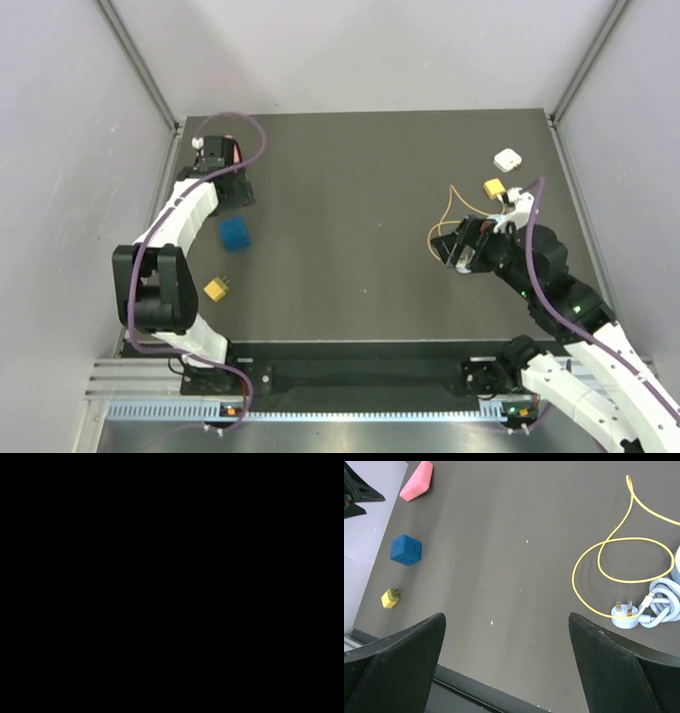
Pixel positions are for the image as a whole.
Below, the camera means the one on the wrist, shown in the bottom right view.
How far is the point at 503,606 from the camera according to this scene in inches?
16.68

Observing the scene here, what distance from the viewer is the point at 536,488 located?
0.459 m

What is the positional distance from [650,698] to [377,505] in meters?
0.953

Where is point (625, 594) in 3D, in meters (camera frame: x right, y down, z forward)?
(0.179, 0.009, 0.324)

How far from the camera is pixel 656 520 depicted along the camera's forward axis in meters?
0.328

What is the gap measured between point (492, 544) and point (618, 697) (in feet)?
1.414

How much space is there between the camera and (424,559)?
58.4 cm

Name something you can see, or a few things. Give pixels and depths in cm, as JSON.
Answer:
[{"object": "light-blue disc", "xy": [625, 614], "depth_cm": 29.6}]

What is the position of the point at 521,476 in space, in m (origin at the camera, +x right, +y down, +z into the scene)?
(0.022, -0.269, 0.490)

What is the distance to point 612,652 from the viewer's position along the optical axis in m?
0.086

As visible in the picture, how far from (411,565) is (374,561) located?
284 mm

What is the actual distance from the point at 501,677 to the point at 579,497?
0.381 meters

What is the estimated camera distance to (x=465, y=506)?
55.7 centimetres

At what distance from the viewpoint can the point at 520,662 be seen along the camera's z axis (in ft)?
1.237

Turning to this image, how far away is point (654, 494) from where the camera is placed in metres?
0.340

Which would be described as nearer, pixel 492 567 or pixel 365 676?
pixel 365 676

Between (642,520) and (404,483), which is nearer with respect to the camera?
(642,520)

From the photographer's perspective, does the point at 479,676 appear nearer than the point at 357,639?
Yes
